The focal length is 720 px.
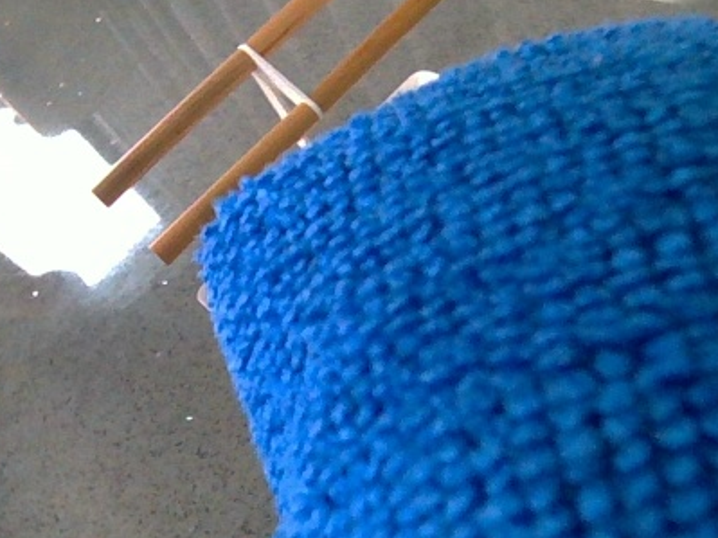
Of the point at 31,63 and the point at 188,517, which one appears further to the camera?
the point at 31,63

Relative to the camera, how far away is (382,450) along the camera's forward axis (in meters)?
0.06

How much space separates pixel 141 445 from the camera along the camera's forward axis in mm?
451

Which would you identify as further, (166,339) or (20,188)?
(20,188)

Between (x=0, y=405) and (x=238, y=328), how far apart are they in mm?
541

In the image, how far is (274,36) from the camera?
16.31 inches

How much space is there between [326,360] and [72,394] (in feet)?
1.63

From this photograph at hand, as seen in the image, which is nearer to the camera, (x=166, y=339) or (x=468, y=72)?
(x=468, y=72)

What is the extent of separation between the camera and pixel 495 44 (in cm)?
55.6

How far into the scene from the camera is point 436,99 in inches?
3.11

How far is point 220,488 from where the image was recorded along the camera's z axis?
15.91 inches

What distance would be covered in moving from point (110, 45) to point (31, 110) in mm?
123

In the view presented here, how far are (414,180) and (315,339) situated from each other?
0.02 meters

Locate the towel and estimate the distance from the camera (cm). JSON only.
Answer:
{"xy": [603, 389], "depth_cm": 5.6}

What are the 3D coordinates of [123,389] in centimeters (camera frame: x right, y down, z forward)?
(-16.4, 8.4, 49.1)

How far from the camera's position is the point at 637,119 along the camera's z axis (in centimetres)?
6.8

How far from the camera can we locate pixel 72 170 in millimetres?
726

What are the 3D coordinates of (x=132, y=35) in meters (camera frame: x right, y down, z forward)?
(-0.271, -0.279, 0.867)
